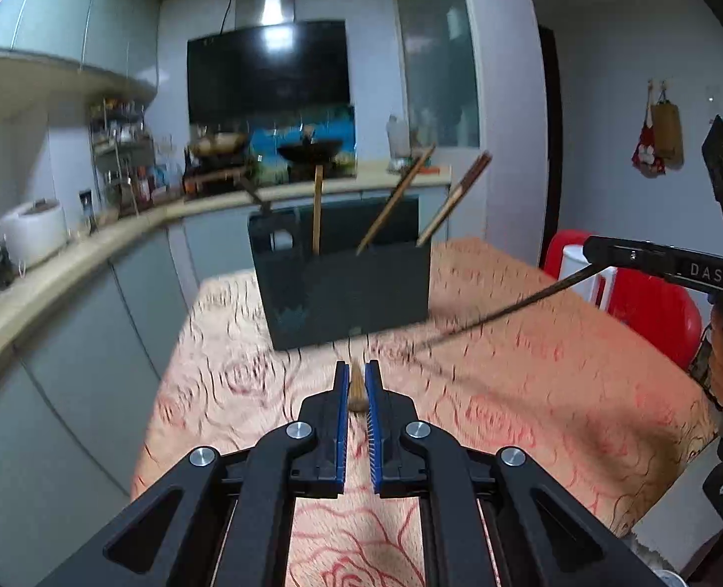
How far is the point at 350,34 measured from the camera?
50.21 inches

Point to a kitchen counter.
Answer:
[78, 250]

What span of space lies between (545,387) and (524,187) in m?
0.969

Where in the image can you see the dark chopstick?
(492,315)

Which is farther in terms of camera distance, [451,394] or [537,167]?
[537,167]

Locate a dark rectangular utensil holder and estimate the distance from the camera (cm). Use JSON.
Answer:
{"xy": [348, 289], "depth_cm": 35.5}

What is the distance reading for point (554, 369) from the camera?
0.303 meters

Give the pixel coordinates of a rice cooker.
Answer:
(35, 229)

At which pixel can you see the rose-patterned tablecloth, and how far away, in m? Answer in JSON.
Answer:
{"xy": [528, 395], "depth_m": 0.274}

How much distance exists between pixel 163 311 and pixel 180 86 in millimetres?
1276

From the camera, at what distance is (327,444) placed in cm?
7.7

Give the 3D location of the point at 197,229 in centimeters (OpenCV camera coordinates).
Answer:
(-65.3, -26.0, 108.4)

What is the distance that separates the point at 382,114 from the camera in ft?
5.045

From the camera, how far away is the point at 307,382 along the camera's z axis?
32.0 centimetres

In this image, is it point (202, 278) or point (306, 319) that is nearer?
point (306, 319)

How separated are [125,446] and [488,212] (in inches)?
53.51

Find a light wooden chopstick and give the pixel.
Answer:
(355, 390)

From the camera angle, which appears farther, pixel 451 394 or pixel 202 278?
pixel 202 278

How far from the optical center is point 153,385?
792 millimetres

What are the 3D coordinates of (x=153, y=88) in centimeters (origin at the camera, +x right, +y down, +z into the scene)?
(-112.4, -113.0, 109.7)

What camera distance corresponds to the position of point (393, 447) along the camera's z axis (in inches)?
3.03

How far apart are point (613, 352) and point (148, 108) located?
2.113 m

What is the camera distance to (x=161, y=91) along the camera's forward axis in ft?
3.844
